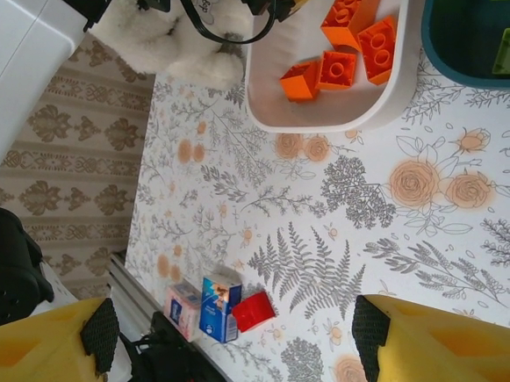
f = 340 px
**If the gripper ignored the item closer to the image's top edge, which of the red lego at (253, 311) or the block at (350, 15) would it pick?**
the red lego

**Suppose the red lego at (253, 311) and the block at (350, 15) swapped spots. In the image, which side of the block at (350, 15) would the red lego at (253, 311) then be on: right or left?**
right

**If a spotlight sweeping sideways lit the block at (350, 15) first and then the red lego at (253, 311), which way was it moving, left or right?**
left

